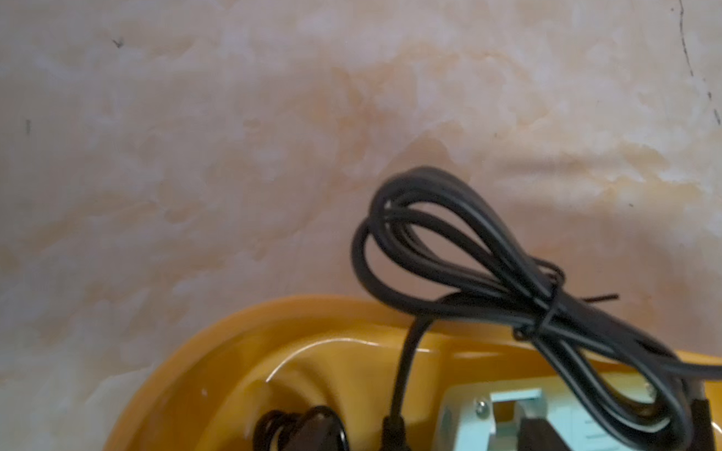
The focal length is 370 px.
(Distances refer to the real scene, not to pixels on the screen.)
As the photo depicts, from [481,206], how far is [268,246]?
109 millimetres

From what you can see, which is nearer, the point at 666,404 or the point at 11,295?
the point at 666,404

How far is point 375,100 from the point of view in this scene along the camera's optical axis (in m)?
0.175

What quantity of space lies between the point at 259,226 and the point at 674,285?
0.644ft

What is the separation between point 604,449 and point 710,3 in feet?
0.751

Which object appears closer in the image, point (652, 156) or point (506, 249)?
point (506, 249)

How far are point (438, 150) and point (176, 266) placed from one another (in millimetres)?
121

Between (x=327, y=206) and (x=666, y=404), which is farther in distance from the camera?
(x=327, y=206)

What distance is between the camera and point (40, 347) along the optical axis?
16.4 cm

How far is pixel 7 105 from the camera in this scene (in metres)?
0.178

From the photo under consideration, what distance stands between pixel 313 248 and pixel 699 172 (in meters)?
0.196

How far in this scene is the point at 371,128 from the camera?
0.567ft

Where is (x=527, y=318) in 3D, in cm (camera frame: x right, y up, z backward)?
(4.0, -2.1, -8.3)

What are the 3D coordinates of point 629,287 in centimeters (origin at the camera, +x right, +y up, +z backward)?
(12.8, -2.8, -15.7)

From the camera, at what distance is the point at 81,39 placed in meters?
0.182

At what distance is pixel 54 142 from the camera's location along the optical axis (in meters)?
0.176

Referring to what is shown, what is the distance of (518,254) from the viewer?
8.2cm

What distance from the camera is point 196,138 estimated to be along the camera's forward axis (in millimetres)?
174

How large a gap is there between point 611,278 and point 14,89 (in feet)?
0.885

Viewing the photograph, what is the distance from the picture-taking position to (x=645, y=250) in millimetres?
160

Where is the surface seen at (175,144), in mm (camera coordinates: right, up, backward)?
(-76, 32, -174)
